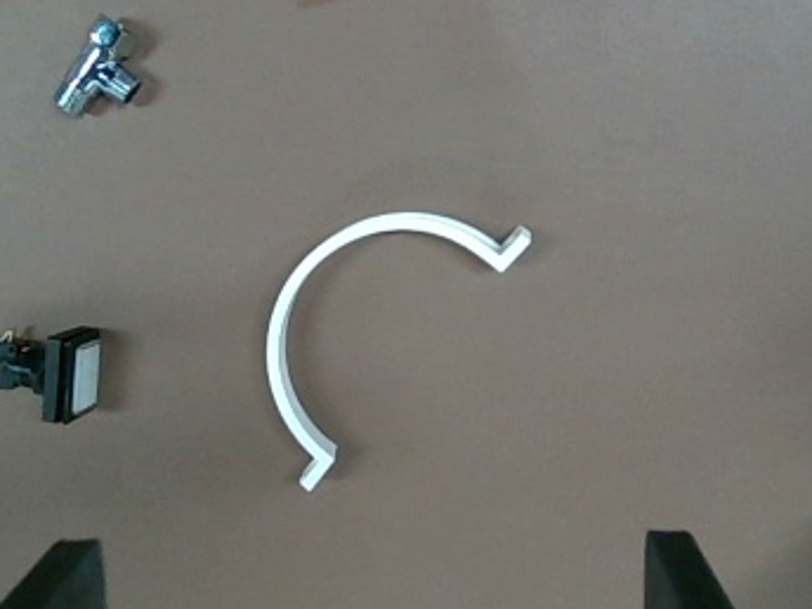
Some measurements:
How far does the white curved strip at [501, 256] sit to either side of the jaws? Roughly 1.8 in to the right.
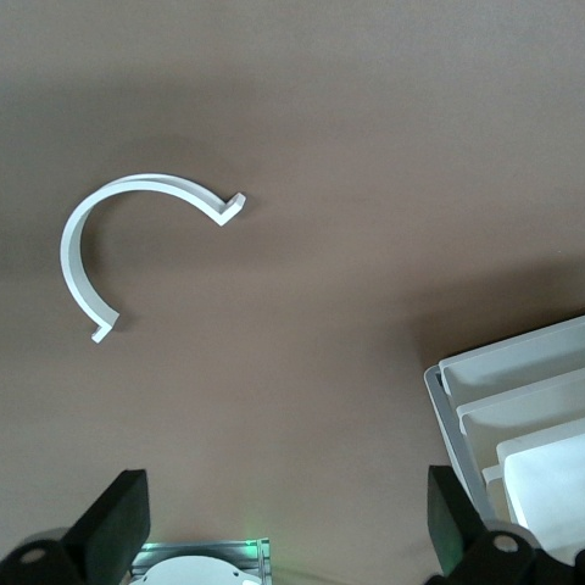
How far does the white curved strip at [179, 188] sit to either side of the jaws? Roughly 4.1 in to the left.
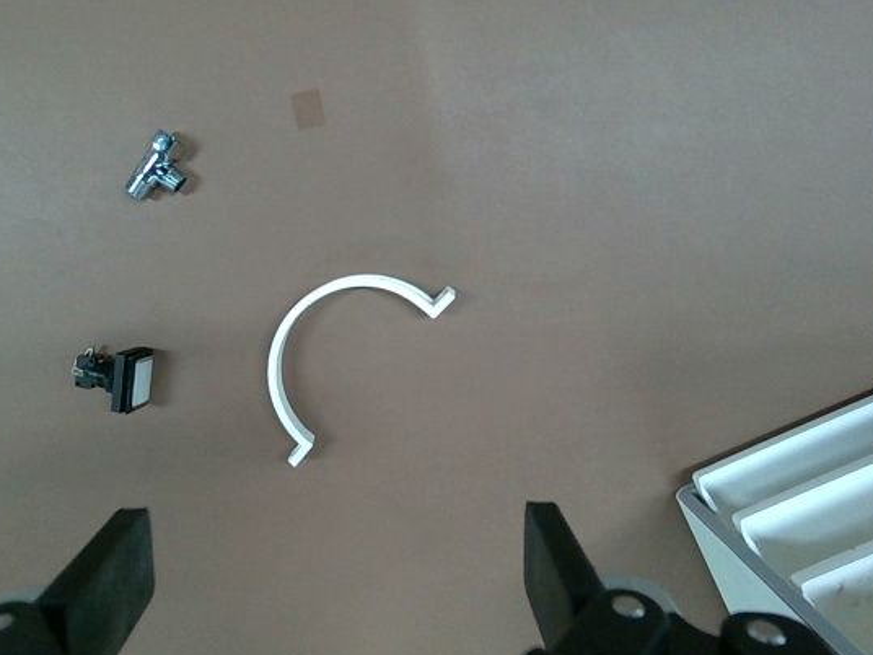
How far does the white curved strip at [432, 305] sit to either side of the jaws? Roughly 2.0 in to the right.
